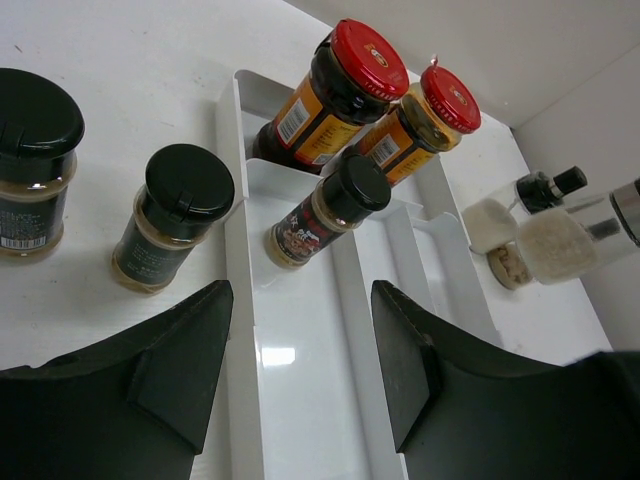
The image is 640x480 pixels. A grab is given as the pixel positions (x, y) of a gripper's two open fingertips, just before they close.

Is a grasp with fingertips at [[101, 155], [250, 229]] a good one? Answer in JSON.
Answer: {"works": true}

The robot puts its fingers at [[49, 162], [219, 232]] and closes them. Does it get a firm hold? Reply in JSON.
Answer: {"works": false, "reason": "blocked"}

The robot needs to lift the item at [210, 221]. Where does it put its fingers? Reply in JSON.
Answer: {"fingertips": [[115, 177], [229, 242]]}

